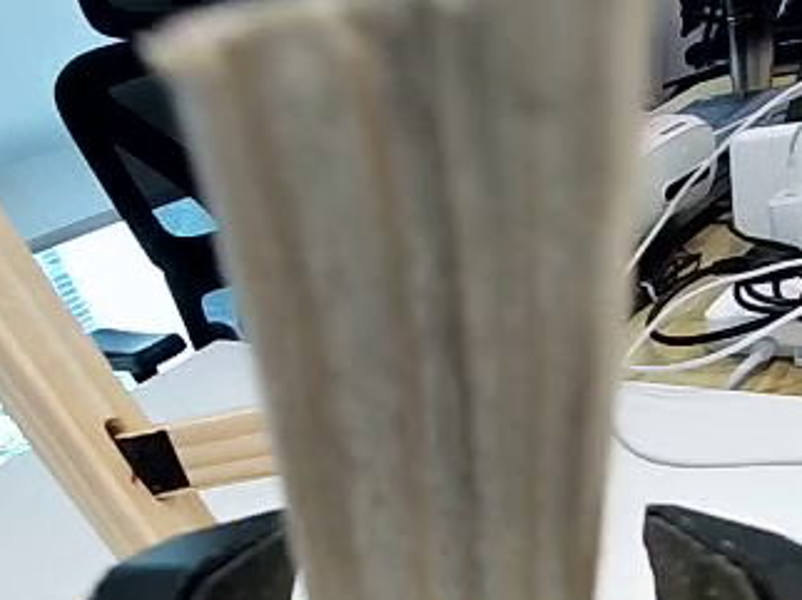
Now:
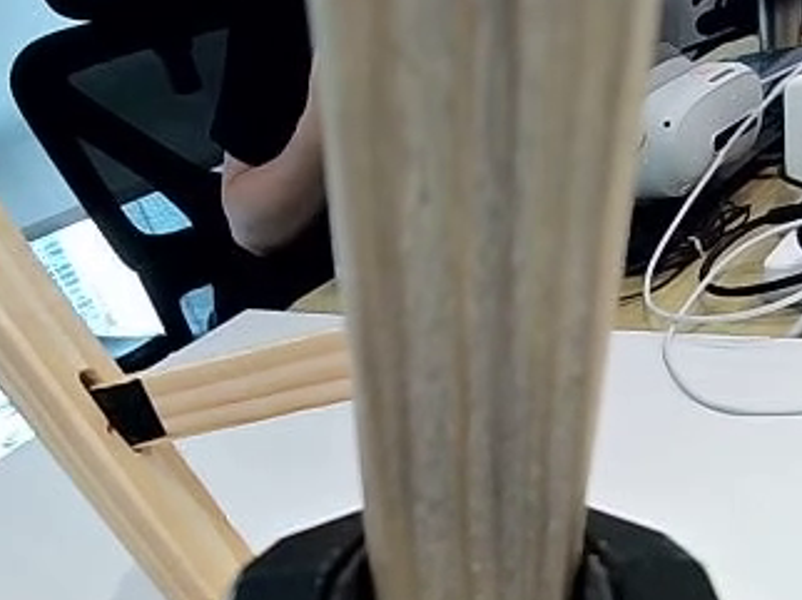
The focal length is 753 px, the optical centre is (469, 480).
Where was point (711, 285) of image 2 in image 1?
[655, 332]
